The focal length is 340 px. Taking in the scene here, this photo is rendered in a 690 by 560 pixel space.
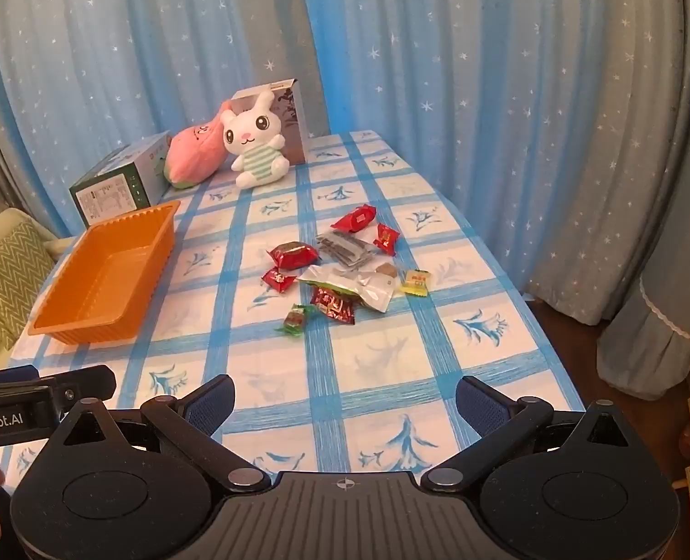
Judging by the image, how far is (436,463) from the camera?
247mm

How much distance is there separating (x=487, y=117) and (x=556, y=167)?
28.7cm

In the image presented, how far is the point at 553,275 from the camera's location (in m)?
1.180

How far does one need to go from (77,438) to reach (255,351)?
0.305 metres

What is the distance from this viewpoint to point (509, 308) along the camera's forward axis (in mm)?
359

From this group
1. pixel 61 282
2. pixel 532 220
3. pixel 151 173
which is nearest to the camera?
pixel 61 282

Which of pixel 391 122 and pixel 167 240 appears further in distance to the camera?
pixel 391 122

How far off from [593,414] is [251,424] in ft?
0.963

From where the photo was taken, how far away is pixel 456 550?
3.6 cm

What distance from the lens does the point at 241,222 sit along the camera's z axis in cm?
56.5

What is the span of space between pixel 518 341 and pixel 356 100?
0.775 metres

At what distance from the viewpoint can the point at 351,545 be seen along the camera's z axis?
3.9cm

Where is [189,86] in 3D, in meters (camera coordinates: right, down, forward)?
(-0.449, -0.570, 0.809)

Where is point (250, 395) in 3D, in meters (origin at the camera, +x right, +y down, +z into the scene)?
(-0.095, 0.114, 0.319)

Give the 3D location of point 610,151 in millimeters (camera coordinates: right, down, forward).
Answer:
(834, -421, 782)

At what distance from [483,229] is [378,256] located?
0.733 metres

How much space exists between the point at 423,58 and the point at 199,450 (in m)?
0.923

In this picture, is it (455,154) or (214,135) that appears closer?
(214,135)

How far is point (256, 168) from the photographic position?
2.079 ft

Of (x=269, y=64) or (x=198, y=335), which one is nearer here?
(x=198, y=335)

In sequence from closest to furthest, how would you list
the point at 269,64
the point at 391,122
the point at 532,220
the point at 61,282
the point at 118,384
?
the point at 118,384 < the point at 61,282 < the point at 269,64 < the point at 391,122 < the point at 532,220

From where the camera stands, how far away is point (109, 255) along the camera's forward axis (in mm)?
546

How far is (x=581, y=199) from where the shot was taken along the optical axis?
94.4cm
